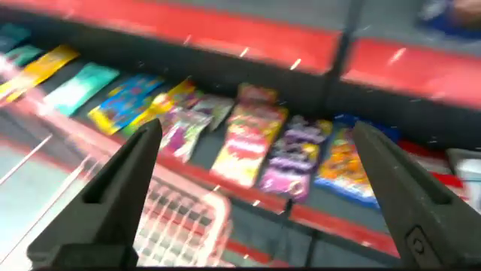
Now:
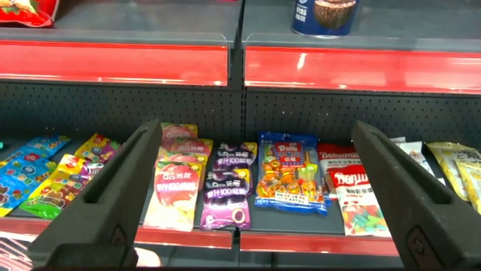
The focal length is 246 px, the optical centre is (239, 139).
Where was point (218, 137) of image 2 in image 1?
[293, 106]
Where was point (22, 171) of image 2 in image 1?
[128, 100]
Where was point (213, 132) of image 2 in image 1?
[290, 101]
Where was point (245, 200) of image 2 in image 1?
[306, 175]
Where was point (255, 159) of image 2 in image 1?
[326, 138]
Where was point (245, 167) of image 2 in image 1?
[314, 144]
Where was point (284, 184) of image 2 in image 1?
[349, 171]
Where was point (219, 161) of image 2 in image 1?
[290, 132]
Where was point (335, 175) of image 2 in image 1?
hidden
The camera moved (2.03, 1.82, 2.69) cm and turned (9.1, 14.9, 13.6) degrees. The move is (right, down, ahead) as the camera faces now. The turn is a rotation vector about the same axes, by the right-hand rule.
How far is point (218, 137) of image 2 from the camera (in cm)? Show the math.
Match in image 1: (293, 106)
Lens distortion: small
Without the rotation = (293, 106) rotated by (-9.1, -14.9, -13.6) degrees = (224, 141)
Parallax in x = 224 - 218 = 6 px, too small to triangulate
Estimated depth ≈ 73.1 cm
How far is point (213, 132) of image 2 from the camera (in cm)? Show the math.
Match in image 1: (290, 101)
Lens distortion: small
Without the rotation = (290, 101) rotated by (-9.1, -14.9, -13.6) degrees = (220, 137)
Parallax in x = 220 - 213 = 7 px, too small to triangulate
Estimated depth ≈ 72.4 cm
